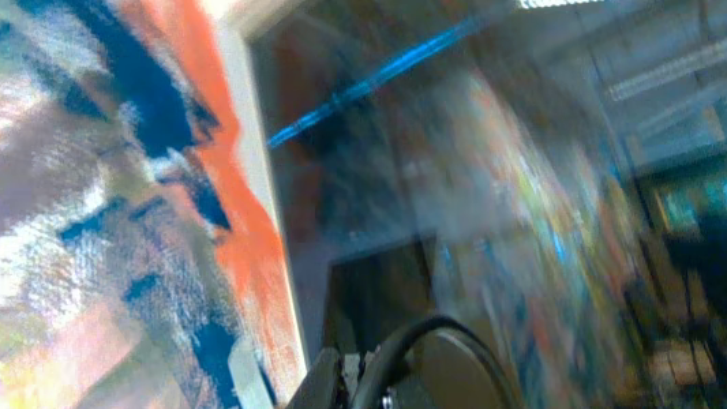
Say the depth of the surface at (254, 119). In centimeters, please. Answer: 86.8 cm
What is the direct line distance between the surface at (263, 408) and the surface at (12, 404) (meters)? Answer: 0.308 m
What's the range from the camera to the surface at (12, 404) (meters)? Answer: 0.443 m
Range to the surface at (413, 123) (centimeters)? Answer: 106.0 cm
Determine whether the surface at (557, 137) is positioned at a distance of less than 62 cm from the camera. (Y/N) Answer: N
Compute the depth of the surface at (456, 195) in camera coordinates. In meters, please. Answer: 1.033 m
